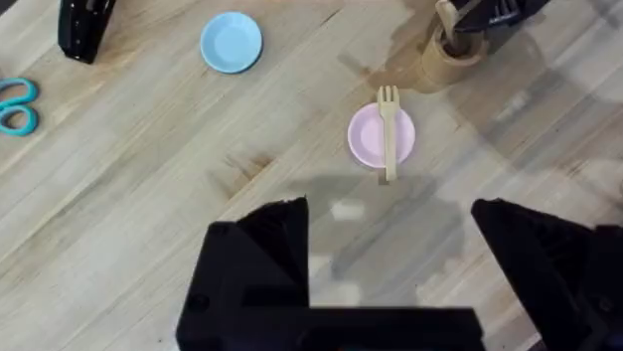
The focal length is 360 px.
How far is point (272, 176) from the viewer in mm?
448

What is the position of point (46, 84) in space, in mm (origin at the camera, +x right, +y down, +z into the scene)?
(-353, -122, 481)

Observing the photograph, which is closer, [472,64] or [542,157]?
[472,64]

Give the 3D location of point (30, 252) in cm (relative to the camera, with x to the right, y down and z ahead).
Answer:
(-36.1, 9.8, 46.0)

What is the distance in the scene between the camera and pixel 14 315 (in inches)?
17.84

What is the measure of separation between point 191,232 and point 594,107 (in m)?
0.51

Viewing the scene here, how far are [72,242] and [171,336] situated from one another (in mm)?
176

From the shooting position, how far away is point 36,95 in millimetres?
477

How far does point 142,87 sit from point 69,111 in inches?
4.10

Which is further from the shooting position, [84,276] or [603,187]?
[84,276]

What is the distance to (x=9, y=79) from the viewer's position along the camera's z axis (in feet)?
1.56

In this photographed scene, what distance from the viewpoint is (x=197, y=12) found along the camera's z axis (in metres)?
0.48

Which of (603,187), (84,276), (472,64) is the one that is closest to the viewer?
(472,64)

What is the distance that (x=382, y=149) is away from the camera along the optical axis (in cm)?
43.8

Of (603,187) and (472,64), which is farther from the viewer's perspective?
(603,187)

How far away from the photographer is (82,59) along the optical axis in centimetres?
46.7

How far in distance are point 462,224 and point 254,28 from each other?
0.35 m

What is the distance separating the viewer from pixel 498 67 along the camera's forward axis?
442 mm

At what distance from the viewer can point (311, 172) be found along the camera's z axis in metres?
0.45

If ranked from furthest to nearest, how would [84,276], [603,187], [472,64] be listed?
1. [84,276]
2. [603,187]
3. [472,64]

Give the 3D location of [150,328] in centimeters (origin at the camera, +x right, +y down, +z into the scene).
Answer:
(-19.7, 18.8, 44.0)

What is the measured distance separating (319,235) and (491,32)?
32.5 cm

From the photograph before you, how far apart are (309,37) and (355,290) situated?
319 mm
